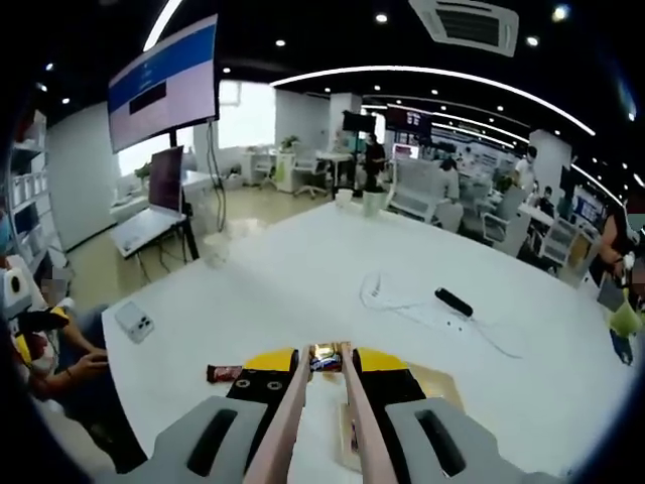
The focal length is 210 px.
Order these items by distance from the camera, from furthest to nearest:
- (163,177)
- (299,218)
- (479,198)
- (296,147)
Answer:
1. (296,147)
2. (479,198)
3. (299,218)
4. (163,177)

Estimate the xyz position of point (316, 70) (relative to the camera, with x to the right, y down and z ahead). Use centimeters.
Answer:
(-19.8, -392.8, 344.6)

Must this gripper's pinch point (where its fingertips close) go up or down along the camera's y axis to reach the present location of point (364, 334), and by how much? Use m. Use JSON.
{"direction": "down", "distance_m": 0.113}

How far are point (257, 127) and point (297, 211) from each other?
3.06 meters

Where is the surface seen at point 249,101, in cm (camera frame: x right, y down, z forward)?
(-185.3, -358.8, 401.4)

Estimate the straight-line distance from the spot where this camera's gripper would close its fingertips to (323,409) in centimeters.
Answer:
23.1

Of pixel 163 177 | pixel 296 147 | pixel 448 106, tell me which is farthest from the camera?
pixel 448 106

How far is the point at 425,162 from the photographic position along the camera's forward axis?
1633 mm

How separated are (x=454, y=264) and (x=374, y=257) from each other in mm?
283

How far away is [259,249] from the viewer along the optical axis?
655mm

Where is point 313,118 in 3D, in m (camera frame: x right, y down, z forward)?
(-0.361, -3.914, 5.515)

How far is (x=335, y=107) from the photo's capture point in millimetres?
5268

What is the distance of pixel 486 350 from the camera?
0.33m

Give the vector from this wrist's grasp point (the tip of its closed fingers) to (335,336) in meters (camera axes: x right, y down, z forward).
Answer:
(0.006, 0.112, 0.262)

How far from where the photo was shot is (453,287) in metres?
0.52

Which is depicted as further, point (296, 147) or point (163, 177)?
point (296, 147)

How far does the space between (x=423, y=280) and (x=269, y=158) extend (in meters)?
4.24

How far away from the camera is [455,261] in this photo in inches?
25.31

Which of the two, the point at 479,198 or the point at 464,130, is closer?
the point at 479,198

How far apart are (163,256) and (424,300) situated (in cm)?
259.4

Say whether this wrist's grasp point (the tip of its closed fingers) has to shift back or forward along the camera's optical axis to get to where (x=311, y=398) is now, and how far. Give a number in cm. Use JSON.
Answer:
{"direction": "forward", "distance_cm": 14.7}

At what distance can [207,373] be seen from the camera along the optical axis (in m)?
0.28

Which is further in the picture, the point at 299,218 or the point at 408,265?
the point at 299,218

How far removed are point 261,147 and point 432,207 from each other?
401.7 centimetres

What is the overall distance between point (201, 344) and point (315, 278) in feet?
1.05

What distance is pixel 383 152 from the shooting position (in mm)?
3860

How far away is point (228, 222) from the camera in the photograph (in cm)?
277.2
